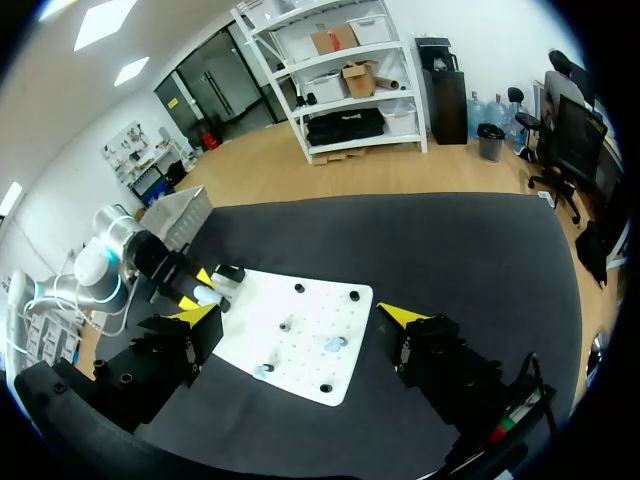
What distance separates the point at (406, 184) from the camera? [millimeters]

1393

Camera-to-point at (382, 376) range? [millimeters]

186

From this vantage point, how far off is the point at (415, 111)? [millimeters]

1371

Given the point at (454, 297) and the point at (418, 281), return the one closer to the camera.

point at (454, 297)

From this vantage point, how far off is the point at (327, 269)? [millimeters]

312

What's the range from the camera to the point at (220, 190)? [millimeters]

2454

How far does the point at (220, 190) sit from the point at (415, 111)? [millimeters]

2299

